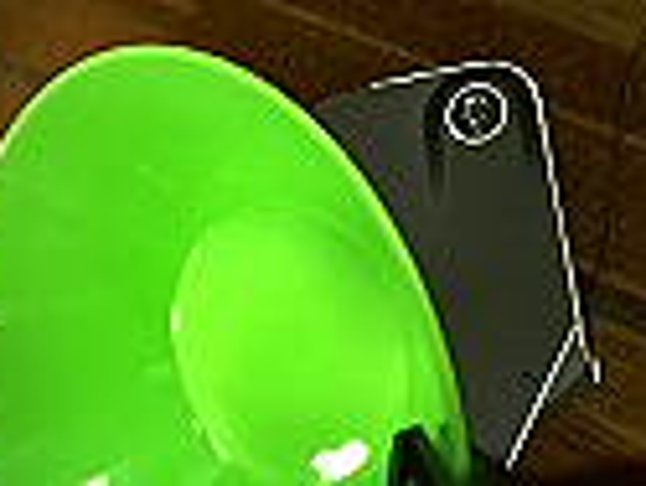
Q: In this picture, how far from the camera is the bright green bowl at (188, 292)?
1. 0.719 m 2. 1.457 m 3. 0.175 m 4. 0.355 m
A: 3.
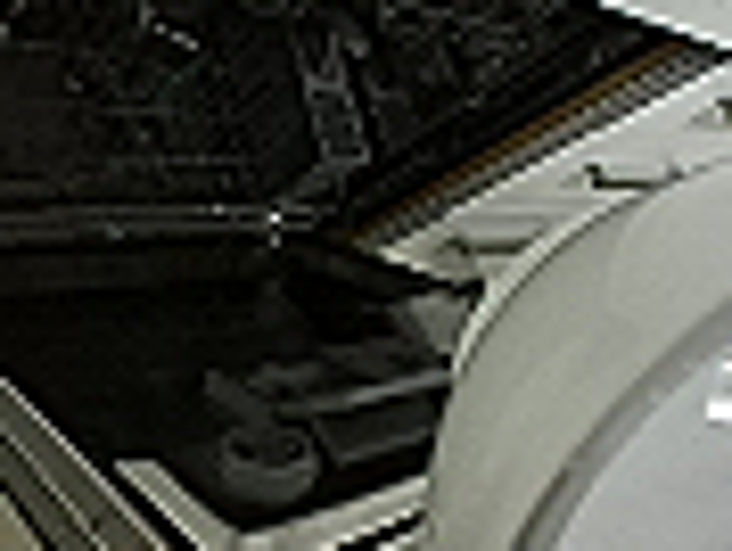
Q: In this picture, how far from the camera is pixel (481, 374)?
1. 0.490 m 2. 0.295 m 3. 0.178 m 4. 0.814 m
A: 3.
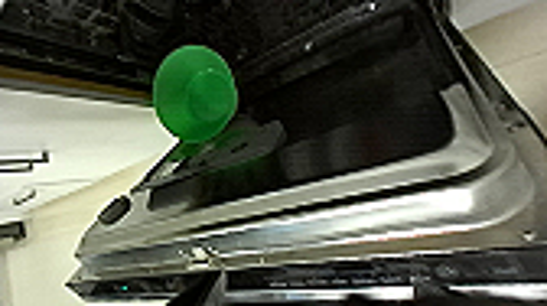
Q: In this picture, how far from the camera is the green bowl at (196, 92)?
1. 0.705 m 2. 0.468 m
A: 2.
